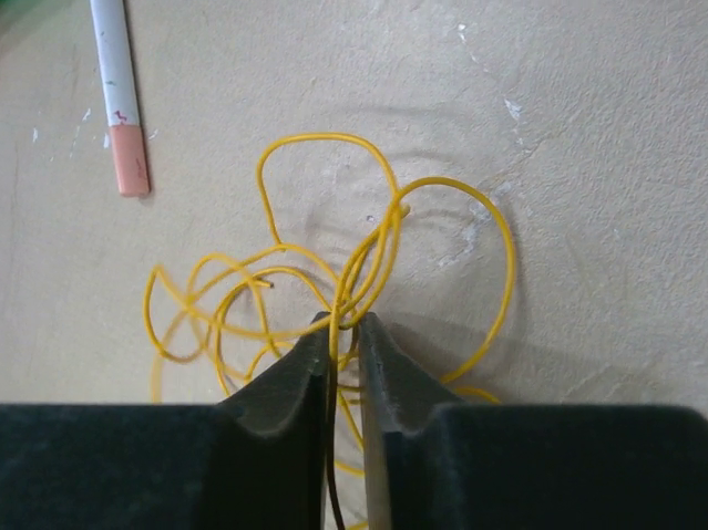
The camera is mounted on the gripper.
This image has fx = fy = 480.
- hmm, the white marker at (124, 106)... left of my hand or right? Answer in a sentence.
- For alignment with the white marker at (124, 106), the direction of travel is left.
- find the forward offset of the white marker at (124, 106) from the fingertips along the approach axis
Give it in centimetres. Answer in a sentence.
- The remaining forward travel before the fingers are even with the white marker at (124, 106) is 11 centimetres.
